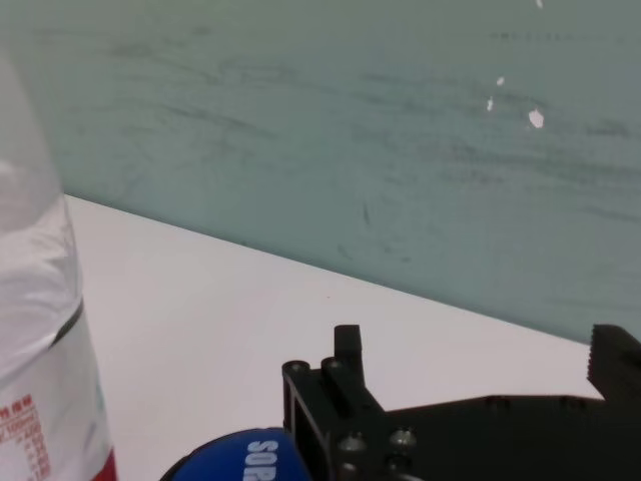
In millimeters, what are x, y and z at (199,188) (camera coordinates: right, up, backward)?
(-107, 50, -502)

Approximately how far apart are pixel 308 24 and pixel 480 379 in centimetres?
23.9

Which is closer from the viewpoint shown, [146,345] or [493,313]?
[146,345]

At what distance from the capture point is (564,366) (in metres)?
0.327

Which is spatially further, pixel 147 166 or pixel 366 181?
pixel 147 166

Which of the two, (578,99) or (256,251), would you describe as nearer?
(578,99)

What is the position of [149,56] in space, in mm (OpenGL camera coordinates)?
(-142, 152, -483)

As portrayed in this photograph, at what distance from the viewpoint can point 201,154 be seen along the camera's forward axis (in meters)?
0.486

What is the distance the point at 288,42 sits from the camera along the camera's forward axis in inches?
15.73

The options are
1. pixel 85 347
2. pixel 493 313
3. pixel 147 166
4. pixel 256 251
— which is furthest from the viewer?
pixel 147 166

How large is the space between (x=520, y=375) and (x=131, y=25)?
388mm

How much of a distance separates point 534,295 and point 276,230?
0.198m

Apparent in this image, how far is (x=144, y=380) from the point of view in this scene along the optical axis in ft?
1.057

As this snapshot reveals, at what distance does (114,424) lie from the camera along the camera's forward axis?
0.290 metres

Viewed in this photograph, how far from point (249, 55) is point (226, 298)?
0.553ft

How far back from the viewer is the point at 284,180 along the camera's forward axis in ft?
1.454

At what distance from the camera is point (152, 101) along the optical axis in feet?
1.636

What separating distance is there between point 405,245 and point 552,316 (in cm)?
10.0

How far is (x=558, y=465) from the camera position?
0.103m

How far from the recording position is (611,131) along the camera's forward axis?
305 mm

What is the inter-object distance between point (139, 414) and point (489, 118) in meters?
0.240

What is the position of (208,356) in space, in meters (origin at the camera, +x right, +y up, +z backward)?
(-0.068, -0.060, -0.342)

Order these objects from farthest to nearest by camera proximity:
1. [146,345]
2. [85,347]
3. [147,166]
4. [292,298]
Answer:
[147,166] → [292,298] → [146,345] → [85,347]
